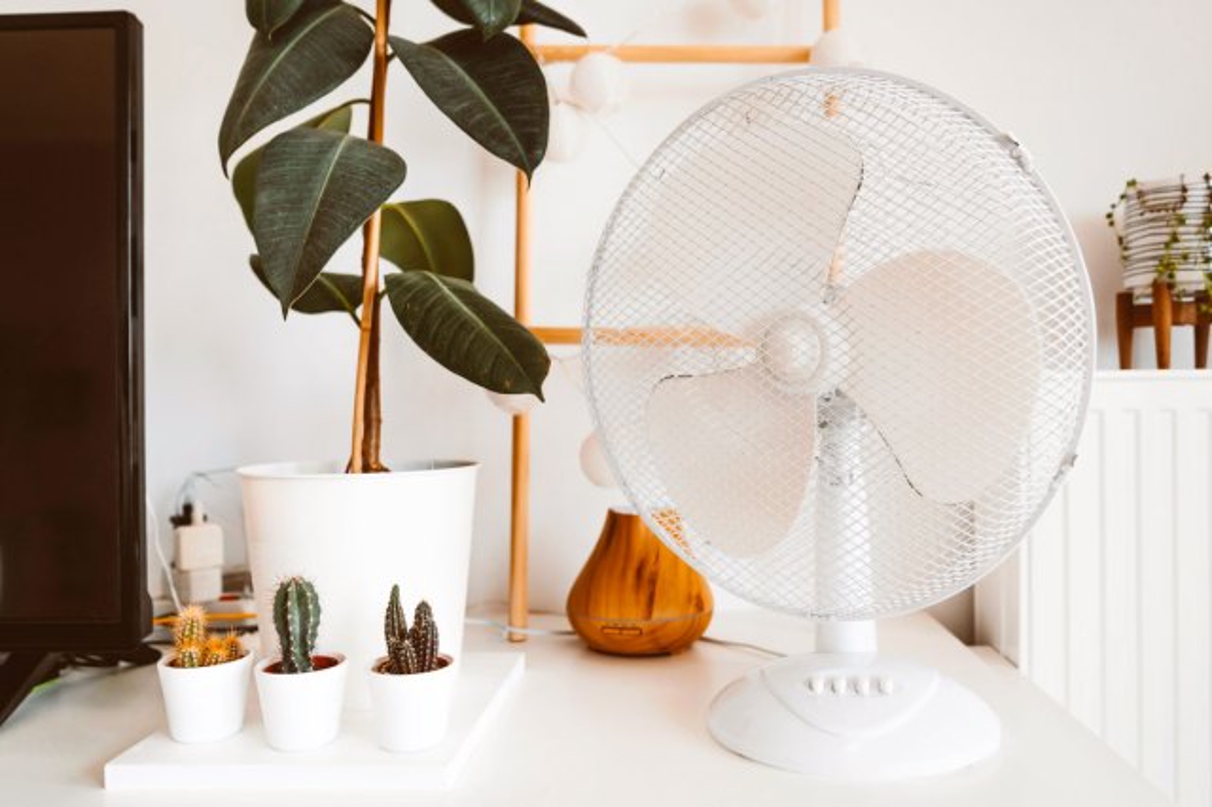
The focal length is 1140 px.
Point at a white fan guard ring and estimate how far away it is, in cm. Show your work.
Pixel: (837, 345)
Endpoints: (819, 69), (860, 618)
Size in the image = sqrt((860 - 819)^2 + (618 - 69)^2) = 551 px
Physical size: about 40.2 cm
Depth = focal length * physical size / size in the image = 1140 * 40.2 / 551 = 83.2 cm
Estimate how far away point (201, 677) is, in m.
0.84
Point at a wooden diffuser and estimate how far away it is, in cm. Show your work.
Pixel: (637, 593)
Endpoints: (593, 550), (690, 645)
Size in the image = sqrt((690 - 593)^2 + (645 - 550)^2) = 136 px
Physical size: about 12.8 cm
Depth = focal length * physical size / size in the image = 1140 * 12.8 / 136 = 107.3 cm
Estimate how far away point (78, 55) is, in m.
0.95
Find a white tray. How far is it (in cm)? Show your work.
Pixel: (332, 758)
Endpoints: (108, 789), (495, 717)
Size in the image = sqrt((495 - 108)^2 + (789 - 717)^2) = 394 px
Physical size: about 27.7 cm
Depth = focal length * physical size / size in the image = 1140 * 27.7 / 394 = 80.1 cm
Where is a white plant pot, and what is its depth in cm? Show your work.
Pixel: (362, 548)
Endpoints: (247, 537), (468, 559)
Size in the image = sqrt((468 - 247)^2 + (559 - 537)^2) = 222 px
Physical size: about 17.5 cm
Depth = focal length * physical size / size in the image = 1140 * 17.5 / 222 = 89.9 cm
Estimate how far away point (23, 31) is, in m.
0.96
